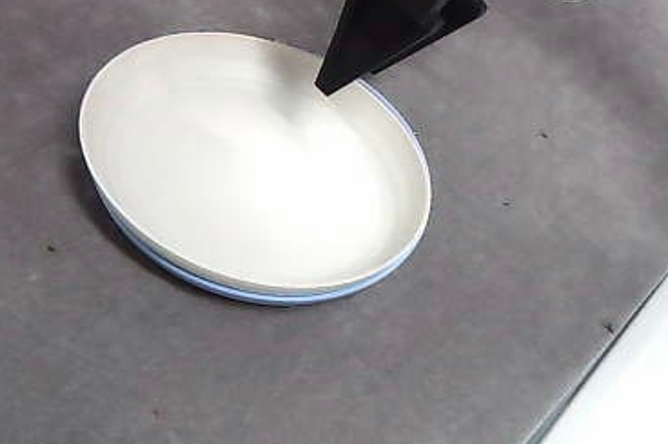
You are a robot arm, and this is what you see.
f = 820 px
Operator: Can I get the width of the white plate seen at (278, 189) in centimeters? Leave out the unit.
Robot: 20.3
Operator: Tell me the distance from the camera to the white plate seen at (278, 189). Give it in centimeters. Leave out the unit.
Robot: 49.3
